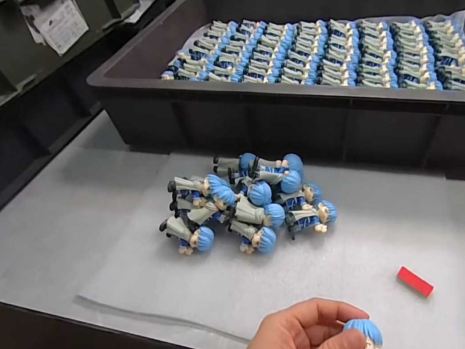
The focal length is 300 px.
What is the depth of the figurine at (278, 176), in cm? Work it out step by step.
Edge pixels: (248, 175), (302, 175)
Actual span ≈ 6.6 cm
Span in the image = 302 - 248 = 54 px
Depth = focal length · actual span / span in the image = 300 · 6.6 / 54 = 36.7 cm
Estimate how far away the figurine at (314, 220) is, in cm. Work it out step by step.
Edge pixels: (287, 228), (336, 212)
Actual span ≈ 6.3 cm
Span in the image = √((336 - 287)² + (228 - 212)²) = 52 px
Depth = focal length · actual span / span in the image = 300 · 6.3 / 52 = 36.3 cm
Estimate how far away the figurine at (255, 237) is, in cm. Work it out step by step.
Edge pixels: (228, 230), (276, 240)
Actual span ≈ 5.6 cm
Span in the image = √((276 - 228)² + (240 - 230)²) = 49 px
Depth = focal length · actual span / span in the image = 300 · 5.6 / 49 = 34.3 cm
